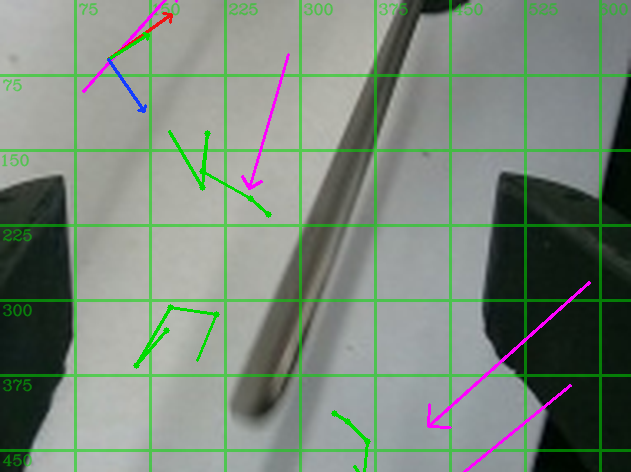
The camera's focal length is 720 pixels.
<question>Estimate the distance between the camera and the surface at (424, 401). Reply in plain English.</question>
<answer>About 8.7 inches.</answer>
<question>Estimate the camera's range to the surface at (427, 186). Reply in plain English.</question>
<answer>It's about 9.4 inches away.</answer>
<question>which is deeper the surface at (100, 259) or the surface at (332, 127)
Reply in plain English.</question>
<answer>The surface at (332, 127) is the more distant one.</answer>
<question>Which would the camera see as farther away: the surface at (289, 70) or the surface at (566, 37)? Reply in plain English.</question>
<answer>The surface at (566, 37), by depth.</answer>
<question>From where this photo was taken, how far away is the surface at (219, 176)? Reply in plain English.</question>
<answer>The depth is 8.6 inches.</answer>
